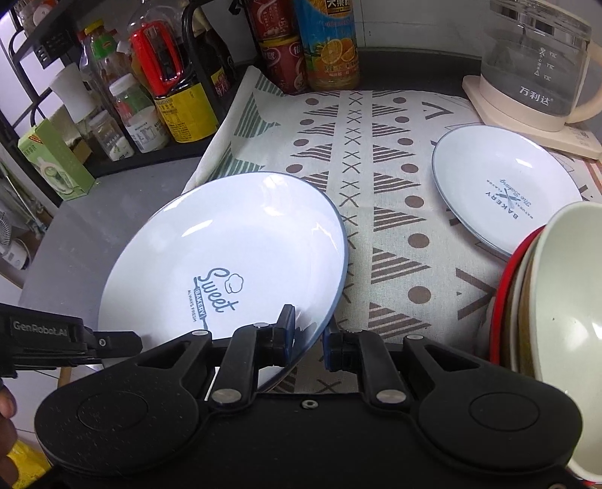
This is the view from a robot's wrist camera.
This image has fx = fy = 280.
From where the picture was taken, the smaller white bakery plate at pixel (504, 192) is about 0.222 meters away.
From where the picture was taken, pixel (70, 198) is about 0.372 meters away.
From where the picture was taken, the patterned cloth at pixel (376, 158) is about 0.271 meters away.
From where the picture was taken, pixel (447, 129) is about 0.279 meters away.
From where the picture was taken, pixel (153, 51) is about 0.215 meters away.
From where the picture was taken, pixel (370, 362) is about 0.074 meters away.
